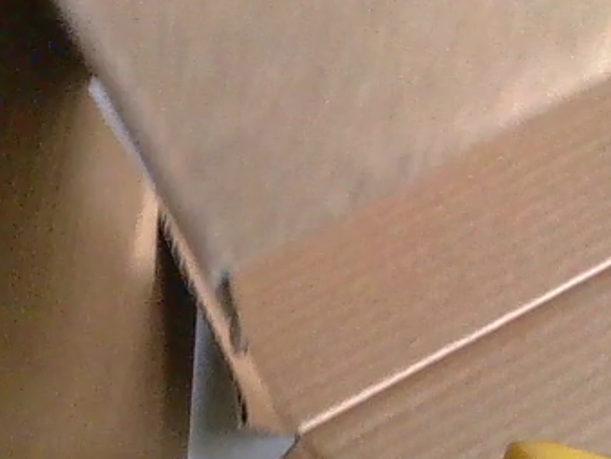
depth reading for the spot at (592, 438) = 0.169 m
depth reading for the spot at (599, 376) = 0.174 m
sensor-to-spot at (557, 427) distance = 0.170 m
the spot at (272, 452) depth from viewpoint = 0.172 m
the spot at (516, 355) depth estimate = 0.177 m
